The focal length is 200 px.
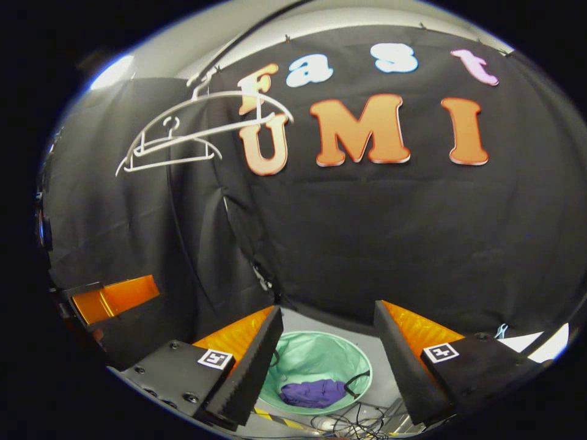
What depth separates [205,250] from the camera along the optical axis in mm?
1033

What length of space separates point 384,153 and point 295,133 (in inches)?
16.29

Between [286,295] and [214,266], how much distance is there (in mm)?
499

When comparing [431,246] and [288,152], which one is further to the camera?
[288,152]

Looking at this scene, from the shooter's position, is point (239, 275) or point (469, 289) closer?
point (469, 289)

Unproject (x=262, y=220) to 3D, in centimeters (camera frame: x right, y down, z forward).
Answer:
(-17.3, 0.2, 108.7)

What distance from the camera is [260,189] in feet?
3.376

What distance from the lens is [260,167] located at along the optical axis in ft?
3.223

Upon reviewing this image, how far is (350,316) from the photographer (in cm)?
95.6

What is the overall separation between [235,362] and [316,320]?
1.285 metres

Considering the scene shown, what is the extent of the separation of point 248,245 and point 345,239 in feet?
2.064

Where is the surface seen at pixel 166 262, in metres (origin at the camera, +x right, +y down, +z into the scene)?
(-0.724, 0.256, 0.903)

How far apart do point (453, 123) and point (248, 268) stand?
1.371m

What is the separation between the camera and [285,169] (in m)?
0.909

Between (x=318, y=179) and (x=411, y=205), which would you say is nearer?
(x=411, y=205)

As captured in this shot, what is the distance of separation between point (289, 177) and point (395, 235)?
56.0 cm

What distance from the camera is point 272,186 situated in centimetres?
98.0

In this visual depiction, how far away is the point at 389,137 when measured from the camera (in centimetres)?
62.2

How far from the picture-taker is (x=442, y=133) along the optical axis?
50.1 centimetres

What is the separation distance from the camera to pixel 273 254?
1.119 meters

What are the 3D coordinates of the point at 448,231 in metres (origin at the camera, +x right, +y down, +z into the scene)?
(0.591, 0.047, 0.582)
